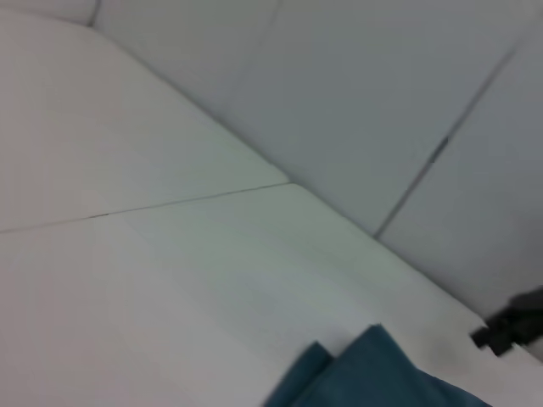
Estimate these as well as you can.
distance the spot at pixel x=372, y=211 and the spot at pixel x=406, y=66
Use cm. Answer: Somewhere around 23.7 cm.
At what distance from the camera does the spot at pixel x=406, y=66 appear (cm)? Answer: The spot at pixel x=406, y=66 sits about 80.0 cm away.
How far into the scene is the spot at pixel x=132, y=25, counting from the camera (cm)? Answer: Approximately 106.8 cm.
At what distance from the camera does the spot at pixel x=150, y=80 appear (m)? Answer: Around 1.008 m.
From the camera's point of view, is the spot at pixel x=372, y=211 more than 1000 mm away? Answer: no
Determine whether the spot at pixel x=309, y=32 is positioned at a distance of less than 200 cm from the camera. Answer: yes
